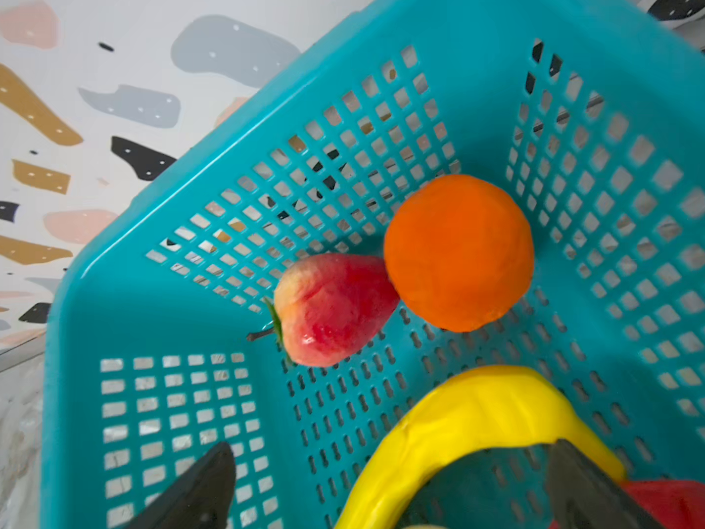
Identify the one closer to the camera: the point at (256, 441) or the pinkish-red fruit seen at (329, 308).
pinkish-red fruit seen at (329, 308)
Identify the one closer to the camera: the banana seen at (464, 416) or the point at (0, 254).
banana seen at (464, 416)
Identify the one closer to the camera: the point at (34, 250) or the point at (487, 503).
point at (487, 503)
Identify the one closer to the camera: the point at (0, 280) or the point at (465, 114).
point at (465, 114)
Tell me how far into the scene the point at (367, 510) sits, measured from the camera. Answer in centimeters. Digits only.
15.0
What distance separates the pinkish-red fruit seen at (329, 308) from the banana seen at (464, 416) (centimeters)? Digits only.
8.1
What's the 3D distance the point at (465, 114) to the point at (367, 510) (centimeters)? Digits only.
18.5
